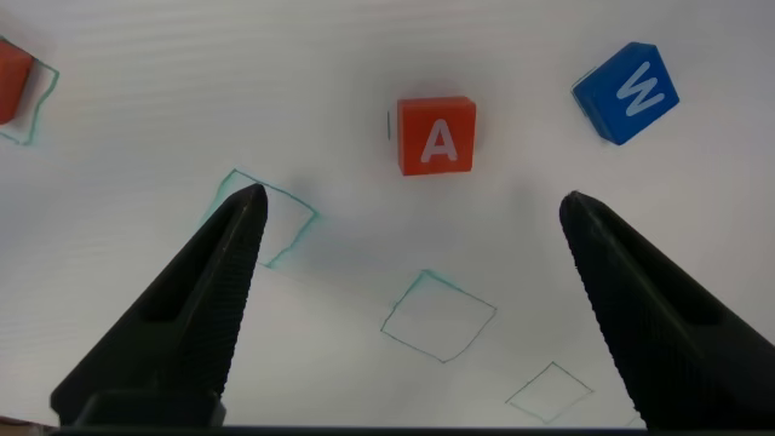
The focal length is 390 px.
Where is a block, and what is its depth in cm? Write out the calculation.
Position in the image: (625, 95)
Endpoints: (606, 62), (651, 122)
Size in the image = sqrt((651 - 606)**2 + (122 - 62)**2) = 75 px
Real size ~ 3.3 cm
Depth = focal length * real size / size in the image = 390 * 3.3 / 75 = 17.2 cm
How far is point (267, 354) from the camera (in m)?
0.225
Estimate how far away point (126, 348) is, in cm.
7.0
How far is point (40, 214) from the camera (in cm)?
17.1
